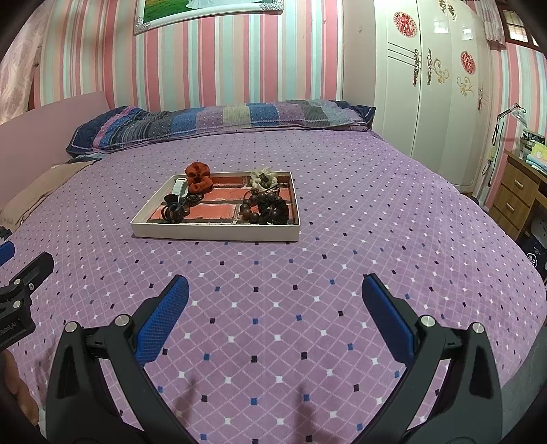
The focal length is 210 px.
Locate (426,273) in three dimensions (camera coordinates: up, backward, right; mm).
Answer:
(-91, -272, 251)

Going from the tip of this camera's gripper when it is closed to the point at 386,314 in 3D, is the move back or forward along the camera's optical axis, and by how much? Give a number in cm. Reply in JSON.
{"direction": "back", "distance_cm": 5.3}

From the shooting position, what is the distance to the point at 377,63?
3.176 ft

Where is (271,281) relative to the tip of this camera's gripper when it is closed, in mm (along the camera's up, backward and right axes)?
(-53, -156, -3)

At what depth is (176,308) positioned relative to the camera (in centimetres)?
9.3

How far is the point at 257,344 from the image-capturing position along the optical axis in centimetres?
20.4

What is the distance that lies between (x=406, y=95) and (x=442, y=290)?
144.1 cm

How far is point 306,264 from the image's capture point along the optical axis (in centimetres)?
31.0

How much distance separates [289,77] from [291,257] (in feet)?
5.680

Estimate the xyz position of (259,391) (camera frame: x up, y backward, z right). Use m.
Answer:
(-0.177, -0.161, -0.013)

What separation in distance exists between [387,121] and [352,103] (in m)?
0.384

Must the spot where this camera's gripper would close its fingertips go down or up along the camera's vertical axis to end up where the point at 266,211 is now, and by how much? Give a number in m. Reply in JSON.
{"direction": "up", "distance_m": 0.047}

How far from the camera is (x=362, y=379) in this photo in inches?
6.28

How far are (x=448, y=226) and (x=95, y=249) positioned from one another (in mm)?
789

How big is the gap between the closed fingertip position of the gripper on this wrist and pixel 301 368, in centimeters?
13.5

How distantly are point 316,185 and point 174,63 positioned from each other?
1.768m

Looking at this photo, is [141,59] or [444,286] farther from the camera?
[141,59]

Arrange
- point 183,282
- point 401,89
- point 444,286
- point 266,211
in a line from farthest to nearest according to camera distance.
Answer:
point 401,89
point 266,211
point 444,286
point 183,282

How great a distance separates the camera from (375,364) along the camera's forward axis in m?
0.170

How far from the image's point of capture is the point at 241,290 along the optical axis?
272mm

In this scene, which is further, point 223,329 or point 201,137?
point 201,137

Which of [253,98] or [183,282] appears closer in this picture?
[183,282]

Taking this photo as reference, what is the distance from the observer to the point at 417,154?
4.334 ft

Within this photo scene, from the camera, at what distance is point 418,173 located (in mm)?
643

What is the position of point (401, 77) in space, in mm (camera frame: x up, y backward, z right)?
(955, -1004, 878)

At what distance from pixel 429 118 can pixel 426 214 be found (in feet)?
4.380

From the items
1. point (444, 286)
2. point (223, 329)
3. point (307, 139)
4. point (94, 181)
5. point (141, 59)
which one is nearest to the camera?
point (223, 329)
